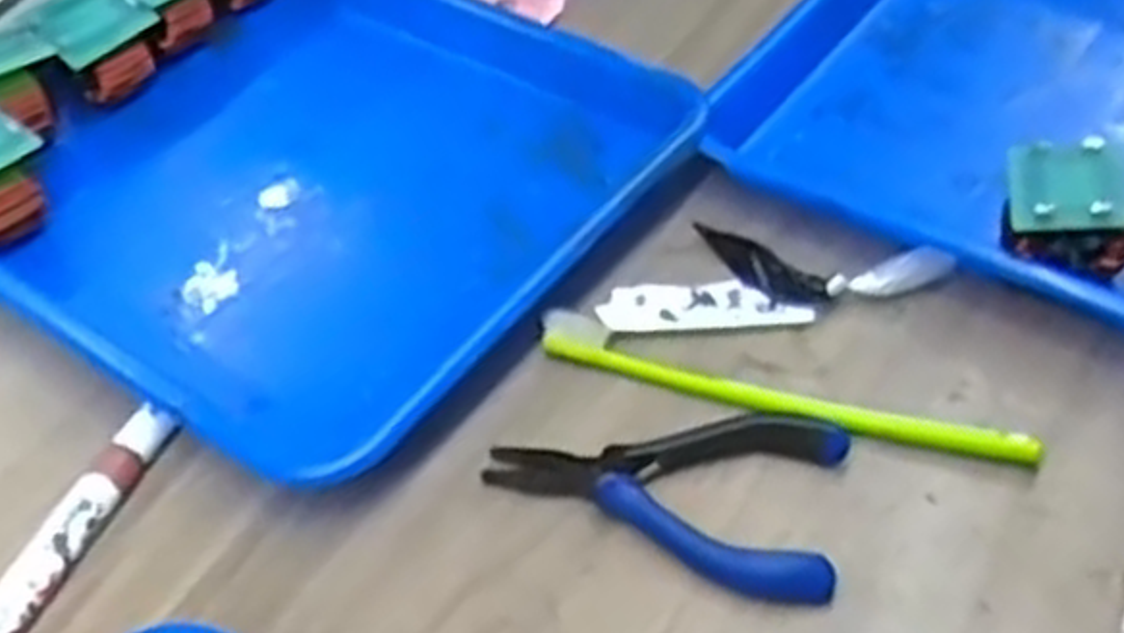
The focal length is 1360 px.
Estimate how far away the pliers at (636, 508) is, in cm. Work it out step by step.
Opposite edges: (491, 450), (832, 595)
Physical span across the view ~ 12.7 cm
Apparent span = sqrt((832 - 491)**2 + (595 - 450)**2) = 371 px
Distance from the camera = focal length * physical span / apparent span = 1360 * 12.7 / 371 = 46.6 cm
